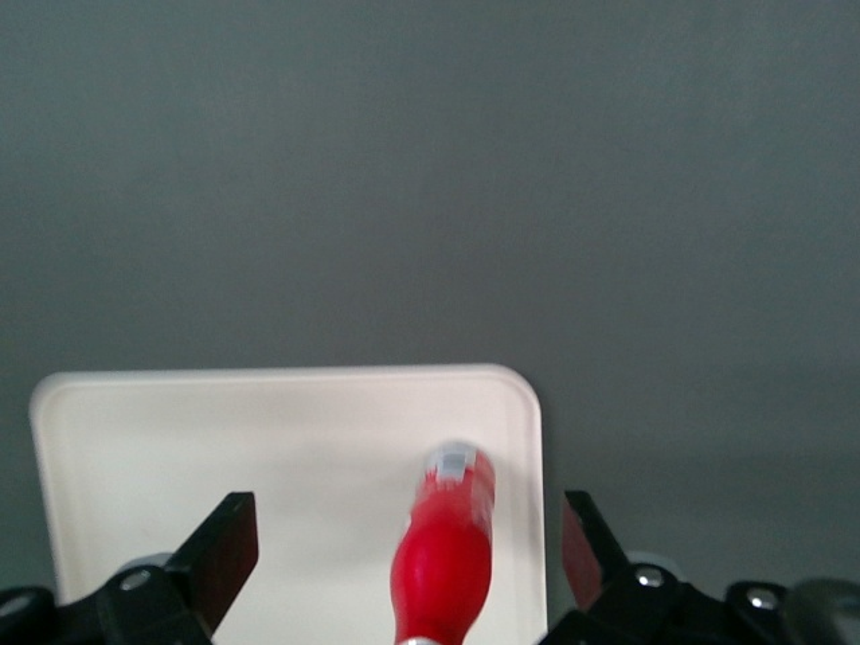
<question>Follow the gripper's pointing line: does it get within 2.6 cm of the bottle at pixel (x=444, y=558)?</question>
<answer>no</answer>
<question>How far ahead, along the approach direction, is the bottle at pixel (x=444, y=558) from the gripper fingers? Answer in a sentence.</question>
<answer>Only counting the approach direction, the bottle at pixel (x=444, y=558) is forward of the fingertip plane by 2.6 in.</answer>
